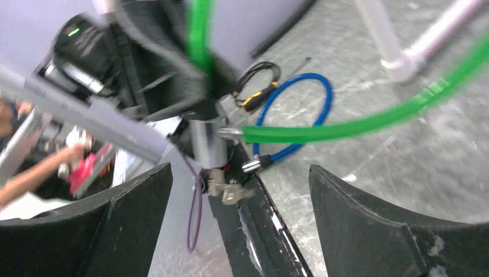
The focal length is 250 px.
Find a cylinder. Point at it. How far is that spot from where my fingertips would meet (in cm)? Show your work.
Where the fingertips would meet: pixel (239, 168), depth ≈ 14.9 cm
Cylinder: pixel (207, 143), depth ≈ 18.3 cm
Forward = object depth - fingertip depth = 18.3 - 14.9 = 3.4 cm
Right of the fingertips ≈ -2.4 cm
Down from the fingertips ≈ -1.4 cm
Total distance = √(forward² + right² + down²) = √(3.4² + (-2.4)² + (-1.4)²) = 4.4 cm
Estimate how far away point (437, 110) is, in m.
0.342
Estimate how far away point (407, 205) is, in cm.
30.8
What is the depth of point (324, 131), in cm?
18.8
